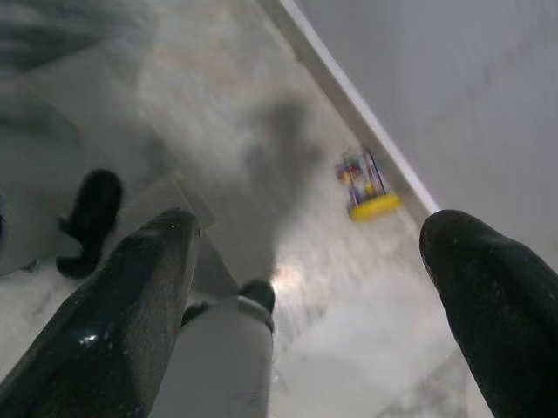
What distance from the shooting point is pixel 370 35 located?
0.424 metres

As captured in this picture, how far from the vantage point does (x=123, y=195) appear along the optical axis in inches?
24.96

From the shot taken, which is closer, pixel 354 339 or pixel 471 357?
pixel 471 357

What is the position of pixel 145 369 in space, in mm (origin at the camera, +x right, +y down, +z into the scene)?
(-25, 32, 67)

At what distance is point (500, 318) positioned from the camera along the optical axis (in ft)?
0.216

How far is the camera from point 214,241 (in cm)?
63.0

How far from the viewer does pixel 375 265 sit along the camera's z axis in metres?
0.629

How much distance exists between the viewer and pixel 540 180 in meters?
0.331

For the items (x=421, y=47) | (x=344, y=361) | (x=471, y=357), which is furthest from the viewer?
(x=344, y=361)

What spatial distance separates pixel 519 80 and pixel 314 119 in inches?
15.02

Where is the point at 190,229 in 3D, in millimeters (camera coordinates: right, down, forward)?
(-24, 7, 97)

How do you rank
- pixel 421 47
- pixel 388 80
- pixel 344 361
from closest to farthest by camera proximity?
pixel 421 47 < pixel 388 80 < pixel 344 361

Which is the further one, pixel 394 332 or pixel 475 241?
pixel 394 332

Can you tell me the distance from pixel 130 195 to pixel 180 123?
0.517 ft

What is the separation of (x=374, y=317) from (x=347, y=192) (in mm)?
226

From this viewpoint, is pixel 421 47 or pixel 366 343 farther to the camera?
pixel 366 343

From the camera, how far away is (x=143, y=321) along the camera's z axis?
0.209 feet

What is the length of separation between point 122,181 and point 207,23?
0.329m

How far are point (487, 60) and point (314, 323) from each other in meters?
0.481

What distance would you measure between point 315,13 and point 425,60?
0.222 meters

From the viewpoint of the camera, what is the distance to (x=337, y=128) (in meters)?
0.638

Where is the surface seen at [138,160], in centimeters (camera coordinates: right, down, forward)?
(-25.3, -7.8, 63.7)

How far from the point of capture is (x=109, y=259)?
0.070m
